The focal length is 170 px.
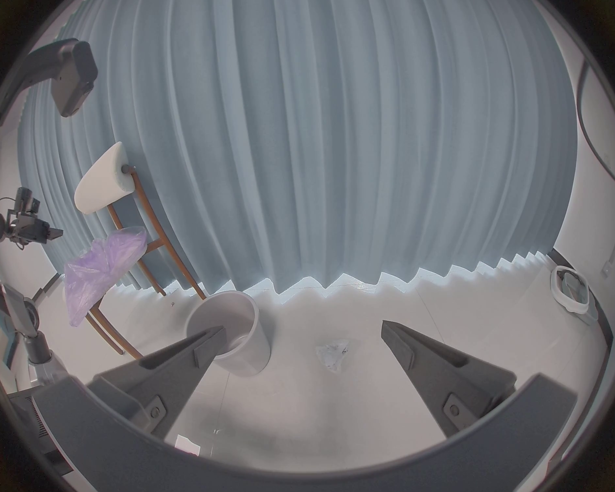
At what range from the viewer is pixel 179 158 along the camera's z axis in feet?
1.59

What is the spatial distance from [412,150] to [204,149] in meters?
0.68

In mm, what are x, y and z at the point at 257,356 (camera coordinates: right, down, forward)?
(-150, 335, 446)

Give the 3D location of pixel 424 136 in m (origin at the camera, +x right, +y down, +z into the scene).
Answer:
(0.370, -0.344, 0.412)

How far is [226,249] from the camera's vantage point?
65.9cm

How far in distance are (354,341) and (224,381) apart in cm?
49.1

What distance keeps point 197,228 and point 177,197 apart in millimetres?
159

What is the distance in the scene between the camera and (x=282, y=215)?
61.4 cm

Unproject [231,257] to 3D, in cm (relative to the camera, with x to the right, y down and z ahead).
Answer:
(-32.4, 5.0, 68.7)

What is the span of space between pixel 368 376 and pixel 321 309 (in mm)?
332

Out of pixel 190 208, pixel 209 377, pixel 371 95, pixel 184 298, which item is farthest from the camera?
pixel 184 298

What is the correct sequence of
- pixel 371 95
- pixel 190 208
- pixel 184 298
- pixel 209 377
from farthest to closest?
pixel 184 298 > pixel 190 208 > pixel 209 377 > pixel 371 95

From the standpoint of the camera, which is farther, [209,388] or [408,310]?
[408,310]

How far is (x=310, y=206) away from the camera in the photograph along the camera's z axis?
60.7 centimetres

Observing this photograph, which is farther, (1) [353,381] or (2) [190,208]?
(2) [190,208]

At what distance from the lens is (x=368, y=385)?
1.353 ft

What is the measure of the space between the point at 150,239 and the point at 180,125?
0.57 meters

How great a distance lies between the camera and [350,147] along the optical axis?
0.48m

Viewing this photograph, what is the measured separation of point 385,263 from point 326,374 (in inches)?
20.31

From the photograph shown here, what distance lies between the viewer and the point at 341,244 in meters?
0.72

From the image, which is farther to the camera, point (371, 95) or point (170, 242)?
point (170, 242)

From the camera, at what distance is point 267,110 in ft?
1.33

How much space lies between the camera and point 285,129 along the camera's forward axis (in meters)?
0.46
